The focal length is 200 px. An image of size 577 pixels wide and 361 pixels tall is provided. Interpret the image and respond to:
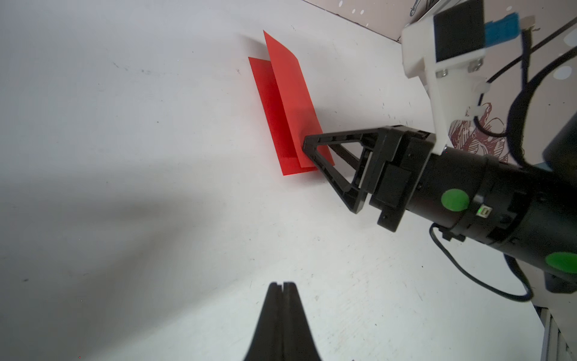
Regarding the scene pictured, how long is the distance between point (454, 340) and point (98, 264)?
39.4 cm

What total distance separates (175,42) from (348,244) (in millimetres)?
267

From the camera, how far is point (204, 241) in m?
0.154

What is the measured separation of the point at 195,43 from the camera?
213mm

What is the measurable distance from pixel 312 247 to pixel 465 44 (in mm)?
180

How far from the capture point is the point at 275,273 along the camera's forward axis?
0.570 feet

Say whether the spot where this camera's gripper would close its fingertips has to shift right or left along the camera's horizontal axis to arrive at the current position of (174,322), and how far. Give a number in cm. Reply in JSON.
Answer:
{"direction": "left", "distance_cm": 7.1}

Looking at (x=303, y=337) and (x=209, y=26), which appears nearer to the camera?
(x=303, y=337)

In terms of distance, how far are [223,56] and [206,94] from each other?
0.058m

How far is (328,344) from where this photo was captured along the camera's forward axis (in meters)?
0.177

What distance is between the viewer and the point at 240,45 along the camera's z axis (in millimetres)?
246

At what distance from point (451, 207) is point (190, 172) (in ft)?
0.645

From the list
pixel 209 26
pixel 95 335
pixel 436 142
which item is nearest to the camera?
pixel 95 335

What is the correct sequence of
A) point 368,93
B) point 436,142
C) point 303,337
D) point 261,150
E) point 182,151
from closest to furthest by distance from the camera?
point 303,337 < point 436,142 < point 182,151 < point 261,150 < point 368,93

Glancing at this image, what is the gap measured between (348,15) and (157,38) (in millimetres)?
475

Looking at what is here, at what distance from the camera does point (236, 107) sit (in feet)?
0.692

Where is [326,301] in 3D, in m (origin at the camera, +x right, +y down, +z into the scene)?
(0.038, 0.110, 0.189)

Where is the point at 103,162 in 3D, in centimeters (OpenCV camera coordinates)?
(-12.5, -0.9, 13.9)

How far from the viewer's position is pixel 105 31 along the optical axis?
0.170m

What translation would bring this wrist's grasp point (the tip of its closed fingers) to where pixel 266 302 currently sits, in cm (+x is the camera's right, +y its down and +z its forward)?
(-0.7, -0.4, -1.5)

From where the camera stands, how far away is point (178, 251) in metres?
0.144

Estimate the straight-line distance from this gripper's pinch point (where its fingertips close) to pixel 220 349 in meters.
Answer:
0.085

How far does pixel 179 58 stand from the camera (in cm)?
19.7

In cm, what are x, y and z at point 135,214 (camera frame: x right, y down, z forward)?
(-10.2, 2.5, 13.9)

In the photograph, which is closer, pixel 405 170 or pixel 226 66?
pixel 405 170

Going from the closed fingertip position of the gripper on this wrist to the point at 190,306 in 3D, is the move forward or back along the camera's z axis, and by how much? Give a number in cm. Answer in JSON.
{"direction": "forward", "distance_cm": 4.2}

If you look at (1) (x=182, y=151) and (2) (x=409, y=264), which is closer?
(1) (x=182, y=151)
